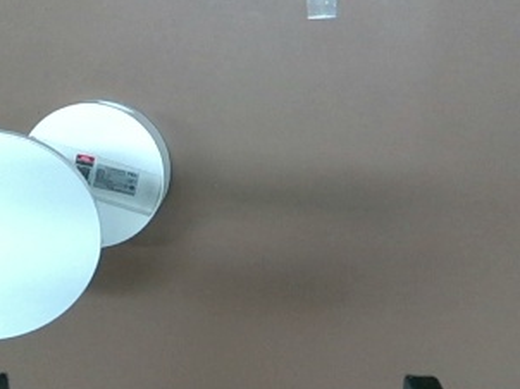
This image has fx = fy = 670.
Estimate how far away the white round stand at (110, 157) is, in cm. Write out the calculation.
Actual size ~ 10.8 cm
Edge pixels: (75, 105), (151, 218)
Size in the image = sqrt((151 - 75)**2 + (218 - 105)**2) = 136 px
Distance = focal length * actual size / size in the image = 670 * 10.8 / 136 = 53.2 cm
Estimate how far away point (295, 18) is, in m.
0.548
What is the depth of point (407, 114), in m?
0.559
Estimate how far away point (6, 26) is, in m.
0.549
